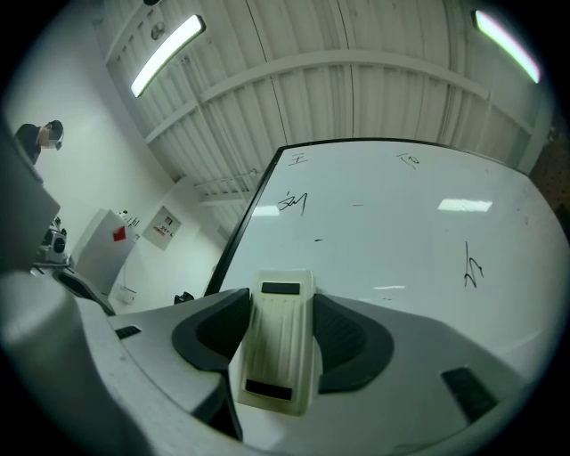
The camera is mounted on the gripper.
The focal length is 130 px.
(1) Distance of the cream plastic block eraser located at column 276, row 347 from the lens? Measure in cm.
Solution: 7.2
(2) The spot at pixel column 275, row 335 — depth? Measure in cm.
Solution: 7.8
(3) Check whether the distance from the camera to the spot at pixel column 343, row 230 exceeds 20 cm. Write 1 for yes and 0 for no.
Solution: 0
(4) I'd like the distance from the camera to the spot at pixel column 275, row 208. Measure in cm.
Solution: 20.9
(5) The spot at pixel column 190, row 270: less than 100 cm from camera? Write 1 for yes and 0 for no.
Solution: 0
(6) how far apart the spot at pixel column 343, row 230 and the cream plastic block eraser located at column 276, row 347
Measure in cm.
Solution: 13.5
